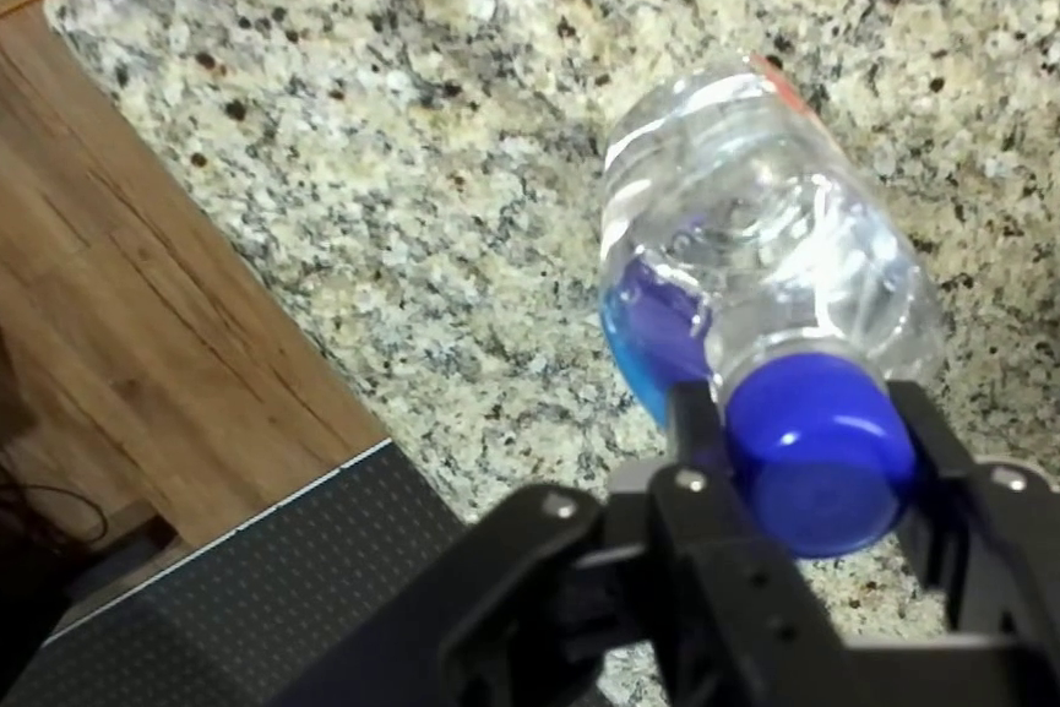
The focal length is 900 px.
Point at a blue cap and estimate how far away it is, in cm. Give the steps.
Pixel: (816, 431)
Edges: (773, 360), (865, 545)
Apparent size = √((865 - 773)² + (545 - 360)²) = 207 px
True size ≈ 3.5 cm
Distance = focal length · true size / apparent size = 900 · 3.5 / 207 = 15.2 cm
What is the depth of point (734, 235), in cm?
18.3
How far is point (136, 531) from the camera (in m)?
1.324
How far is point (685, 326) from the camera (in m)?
0.185
